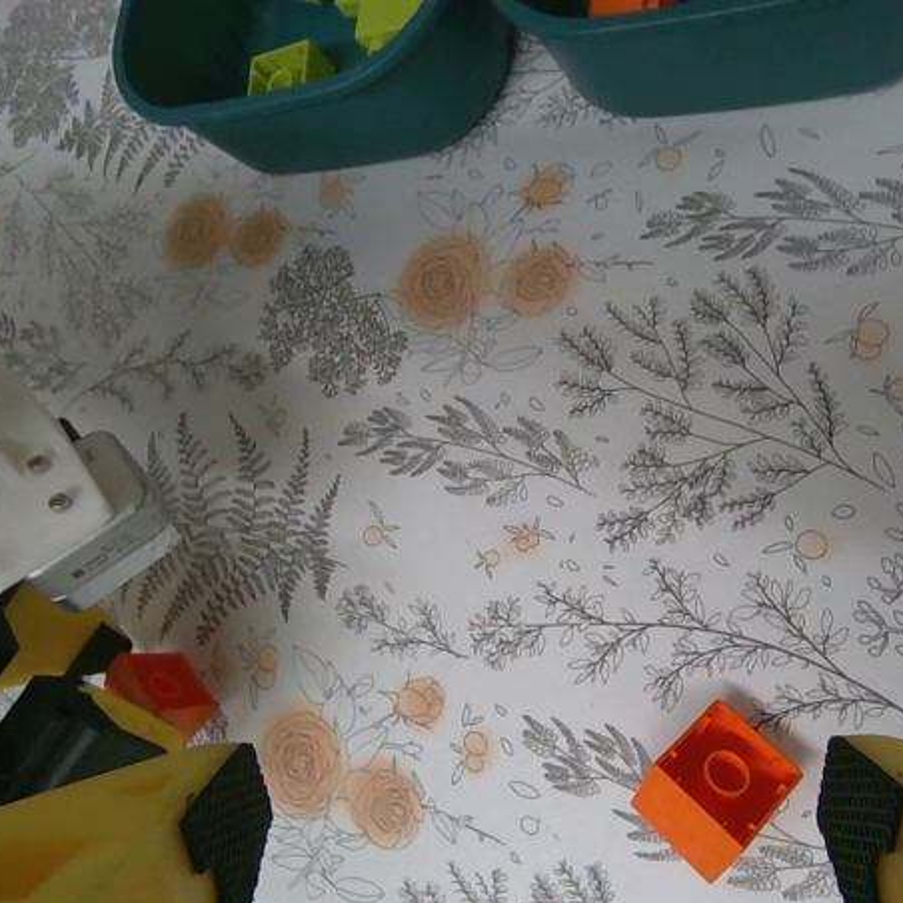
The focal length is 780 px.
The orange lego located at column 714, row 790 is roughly 41 millimeters across.
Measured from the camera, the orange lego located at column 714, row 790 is 212 millimeters away.
